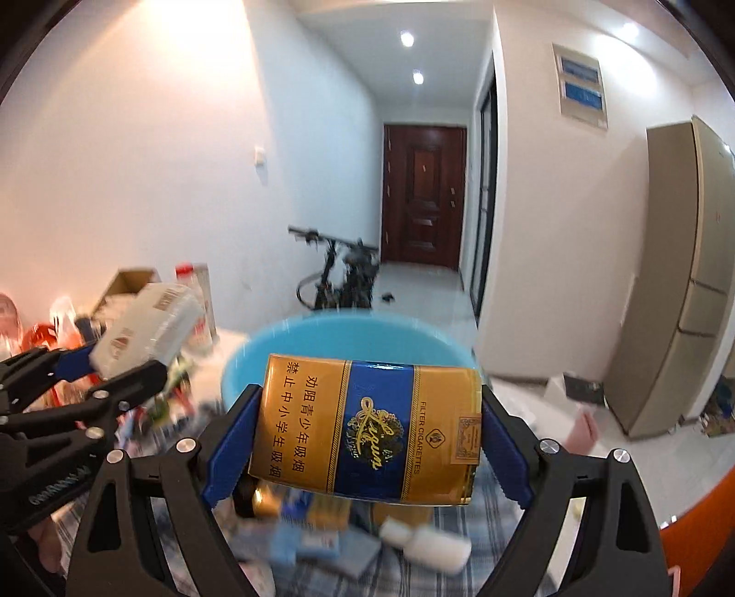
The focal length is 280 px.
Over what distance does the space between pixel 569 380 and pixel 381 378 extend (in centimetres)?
165.5

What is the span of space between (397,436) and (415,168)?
4.069m

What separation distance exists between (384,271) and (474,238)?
1362mm

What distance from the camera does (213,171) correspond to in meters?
0.965

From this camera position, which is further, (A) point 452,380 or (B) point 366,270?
(B) point 366,270

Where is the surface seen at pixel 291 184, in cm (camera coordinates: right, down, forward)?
(-47.4, -77.9, 159.5)

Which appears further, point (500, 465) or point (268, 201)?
point (268, 201)

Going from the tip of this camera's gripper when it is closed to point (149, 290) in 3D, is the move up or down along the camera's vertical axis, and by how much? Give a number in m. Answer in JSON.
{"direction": "up", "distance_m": 0.049}

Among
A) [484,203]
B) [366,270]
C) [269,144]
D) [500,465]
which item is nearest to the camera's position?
[500,465]

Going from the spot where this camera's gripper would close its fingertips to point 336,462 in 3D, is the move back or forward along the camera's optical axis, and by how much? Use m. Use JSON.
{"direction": "back", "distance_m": 0.038}

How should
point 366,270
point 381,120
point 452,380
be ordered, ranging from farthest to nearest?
point 381,120
point 366,270
point 452,380

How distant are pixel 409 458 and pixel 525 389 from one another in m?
1.798

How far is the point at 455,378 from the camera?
0.100 m

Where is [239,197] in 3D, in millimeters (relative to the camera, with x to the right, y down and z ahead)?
(-610, -534, 1172)

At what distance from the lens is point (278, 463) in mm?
91

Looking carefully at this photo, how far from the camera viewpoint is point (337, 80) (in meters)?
1.814

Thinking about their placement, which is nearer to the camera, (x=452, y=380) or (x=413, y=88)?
(x=452, y=380)

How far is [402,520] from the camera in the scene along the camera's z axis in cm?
22.8

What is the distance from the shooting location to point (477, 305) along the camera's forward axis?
2582 mm

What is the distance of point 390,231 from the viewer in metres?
3.997

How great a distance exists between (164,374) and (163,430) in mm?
251

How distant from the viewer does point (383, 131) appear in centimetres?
343.8

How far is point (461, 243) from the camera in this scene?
12.355ft

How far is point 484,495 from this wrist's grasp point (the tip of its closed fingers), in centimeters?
26.0

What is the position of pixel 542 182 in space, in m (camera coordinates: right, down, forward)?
(0.893, -0.650, 1.133)

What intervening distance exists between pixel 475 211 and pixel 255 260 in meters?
2.547

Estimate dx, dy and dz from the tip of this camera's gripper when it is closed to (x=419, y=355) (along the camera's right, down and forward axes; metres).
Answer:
(0.076, 0.031, 0.282)
